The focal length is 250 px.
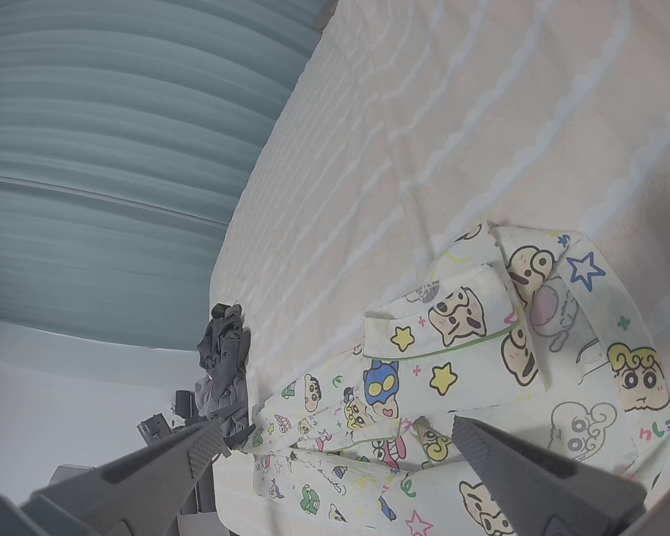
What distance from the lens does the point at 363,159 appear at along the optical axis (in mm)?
367

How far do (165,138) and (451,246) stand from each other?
5.354 feet

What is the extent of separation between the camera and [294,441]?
0.306m

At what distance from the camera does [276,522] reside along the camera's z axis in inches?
12.72

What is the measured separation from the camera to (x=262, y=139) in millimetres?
1382

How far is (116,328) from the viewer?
74.44 inches

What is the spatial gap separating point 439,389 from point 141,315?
262.8cm

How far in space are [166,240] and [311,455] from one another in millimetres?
1820

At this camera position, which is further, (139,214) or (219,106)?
(139,214)

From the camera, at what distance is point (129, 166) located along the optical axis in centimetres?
116.4

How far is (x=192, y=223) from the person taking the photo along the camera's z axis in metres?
1.548

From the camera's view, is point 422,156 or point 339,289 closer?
point 422,156

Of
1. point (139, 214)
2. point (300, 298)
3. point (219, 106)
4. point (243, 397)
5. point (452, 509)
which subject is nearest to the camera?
point (452, 509)

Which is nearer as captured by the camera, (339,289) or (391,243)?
(391,243)

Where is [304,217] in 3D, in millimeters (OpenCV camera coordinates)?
(-60, -104, 498)

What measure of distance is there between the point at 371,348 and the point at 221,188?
160.6cm

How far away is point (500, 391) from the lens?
0.409 ft

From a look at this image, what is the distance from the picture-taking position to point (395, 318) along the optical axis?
0.220 meters

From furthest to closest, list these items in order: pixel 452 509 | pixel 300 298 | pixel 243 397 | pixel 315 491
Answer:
pixel 243 397 → pixel 300 298 → pixel 315 491 → pixel 452 509

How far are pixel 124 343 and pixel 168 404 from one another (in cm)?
82.1

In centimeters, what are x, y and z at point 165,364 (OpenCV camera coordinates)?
(-185.0, 99.4, 220.6)

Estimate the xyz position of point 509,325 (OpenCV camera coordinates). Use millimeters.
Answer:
(103, 31, 124)

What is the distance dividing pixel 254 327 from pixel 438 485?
1.865ft
